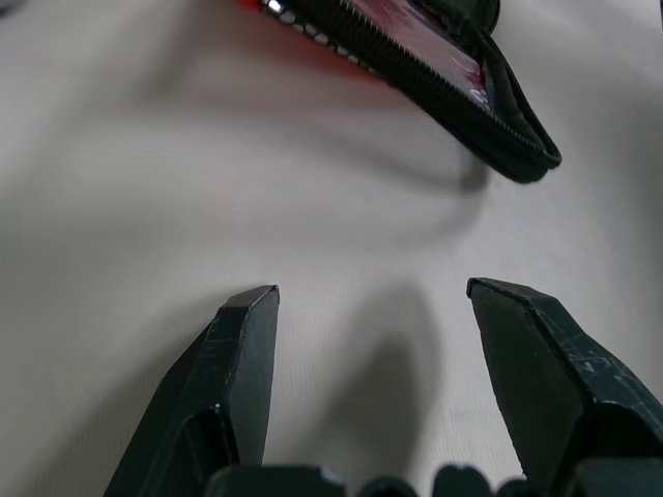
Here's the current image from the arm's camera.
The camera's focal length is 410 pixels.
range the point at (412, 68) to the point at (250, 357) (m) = 0.083
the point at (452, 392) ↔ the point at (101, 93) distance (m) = 0.144
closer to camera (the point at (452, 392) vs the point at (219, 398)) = point at (219, 398)
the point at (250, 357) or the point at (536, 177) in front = point at (250, 357)
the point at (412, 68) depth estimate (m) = 0.107
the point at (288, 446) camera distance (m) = 0.094
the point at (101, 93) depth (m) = 0.134
